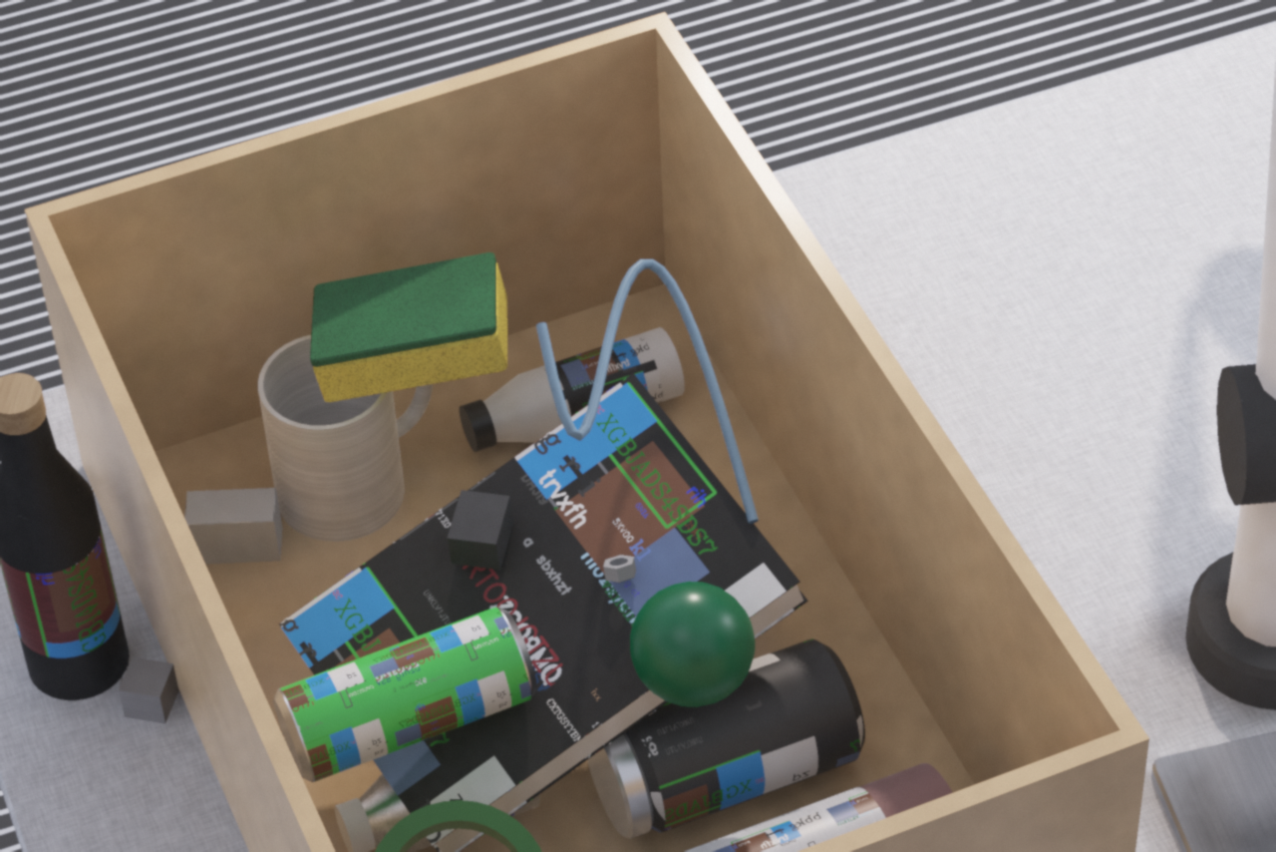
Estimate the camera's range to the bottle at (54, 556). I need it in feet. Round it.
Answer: Along the camera's viewing axis, the bottle at (54, 556) is 6ft out.
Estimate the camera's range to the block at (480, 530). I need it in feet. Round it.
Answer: Along the camera's viewing axis, the block at (480, 530) is 6ft out.
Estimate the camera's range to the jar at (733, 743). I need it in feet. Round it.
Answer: Along the camera's viewing axis, the jar at (733, 743) is 6ft out.
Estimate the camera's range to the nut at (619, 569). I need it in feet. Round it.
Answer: Along the camera's viewing axis, the nut at (619, 569) is 6ft out.
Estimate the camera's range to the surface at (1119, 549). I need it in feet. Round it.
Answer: Along the camera's viewing axis, the surface at (1119, 549) is 7ft out.
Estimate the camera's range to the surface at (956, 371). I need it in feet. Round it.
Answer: Along the camera's viewing axis, the surface at (956, 371) is 7ft out.
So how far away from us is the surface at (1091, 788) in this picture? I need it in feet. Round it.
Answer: Seen from the camera, the surface at (1091, 788) lies at a depth of 6ft.
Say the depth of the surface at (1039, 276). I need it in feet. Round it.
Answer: The camera depth at the surface at (1039, 276) is 7ft.
